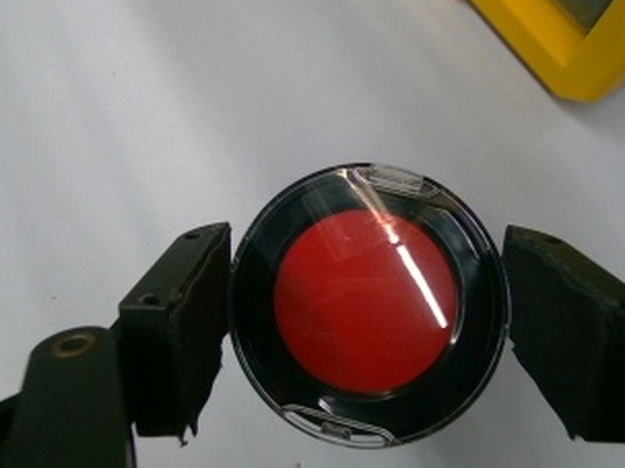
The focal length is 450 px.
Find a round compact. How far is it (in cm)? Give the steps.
Pixel: (368, 306)
Opposite edges: (229, 306), (508, 306)
Span in the image = 508 − 229 = 279 px
Real span ≈ 5.2 cm
Distance = focal length × real span / span in the image = 450 × 5.2 / 279 = 8.4 cm
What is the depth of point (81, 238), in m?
0.19
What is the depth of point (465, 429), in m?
0.16
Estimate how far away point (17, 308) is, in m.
0.19
